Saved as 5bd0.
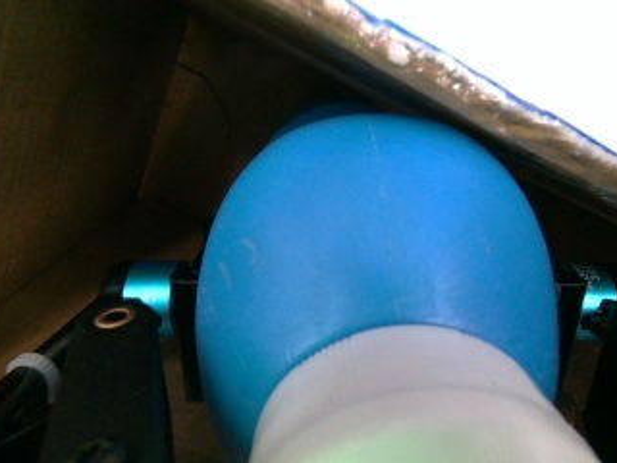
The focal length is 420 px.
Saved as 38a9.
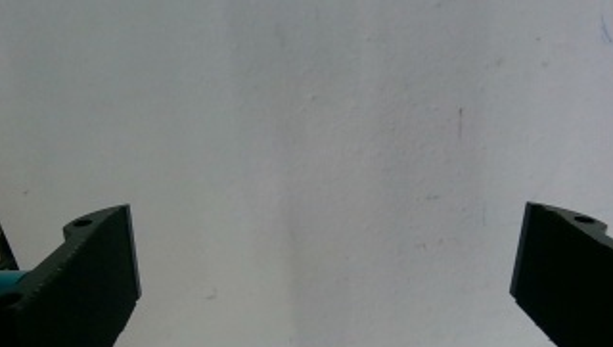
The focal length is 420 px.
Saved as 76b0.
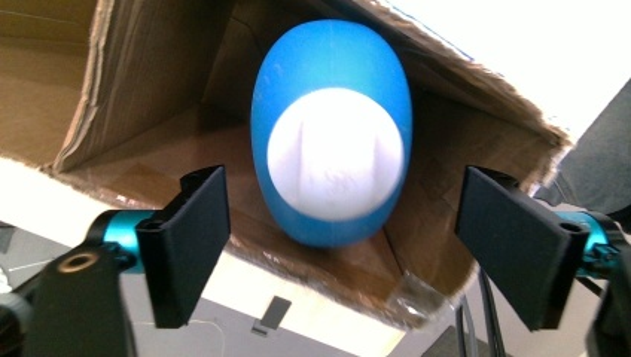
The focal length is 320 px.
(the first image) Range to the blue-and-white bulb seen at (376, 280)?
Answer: 2.4 in
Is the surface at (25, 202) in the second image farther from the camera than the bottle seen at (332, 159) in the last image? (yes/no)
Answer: Yes
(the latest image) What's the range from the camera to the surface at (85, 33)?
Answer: 9.3 in
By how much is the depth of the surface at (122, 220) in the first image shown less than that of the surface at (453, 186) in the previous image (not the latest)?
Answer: 1.3 in
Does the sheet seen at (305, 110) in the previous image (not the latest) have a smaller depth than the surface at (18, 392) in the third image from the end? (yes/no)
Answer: No
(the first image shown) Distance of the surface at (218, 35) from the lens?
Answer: 7.6 in
